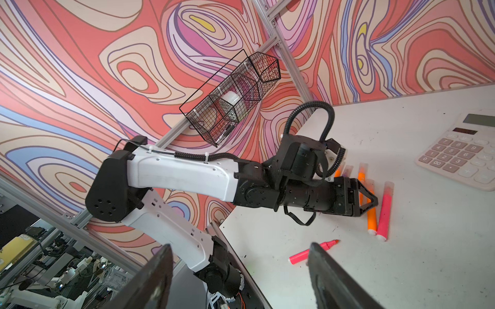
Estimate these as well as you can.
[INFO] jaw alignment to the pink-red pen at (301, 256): right by 15.3 centimetres, down by 29.5 centimetres
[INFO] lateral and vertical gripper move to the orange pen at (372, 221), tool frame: right by 28.4 centimetres, down by 19.2 centimetres
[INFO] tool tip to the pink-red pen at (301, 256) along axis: 19.6 centimetres
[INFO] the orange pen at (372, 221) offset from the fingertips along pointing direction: 19.8 centimetres
